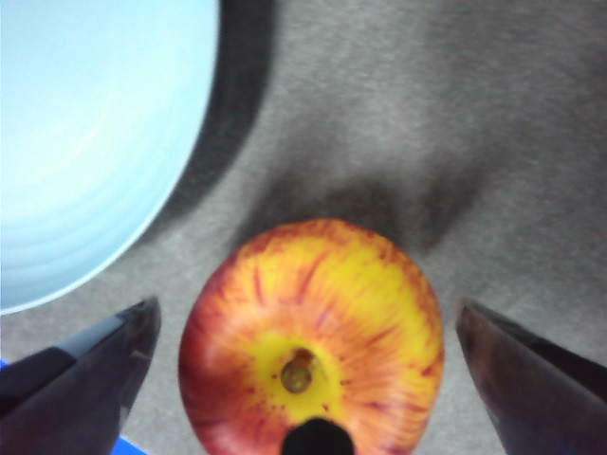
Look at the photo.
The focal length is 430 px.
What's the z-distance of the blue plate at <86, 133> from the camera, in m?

0.151 meters

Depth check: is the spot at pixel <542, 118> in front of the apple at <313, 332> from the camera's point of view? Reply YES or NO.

NO

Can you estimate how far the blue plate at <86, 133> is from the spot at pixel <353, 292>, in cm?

11.5 centimeters

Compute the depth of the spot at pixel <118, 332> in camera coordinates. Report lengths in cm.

10.5 centimeters

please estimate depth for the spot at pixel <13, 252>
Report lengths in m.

0.153 meters

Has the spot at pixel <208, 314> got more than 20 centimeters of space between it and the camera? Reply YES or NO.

NO

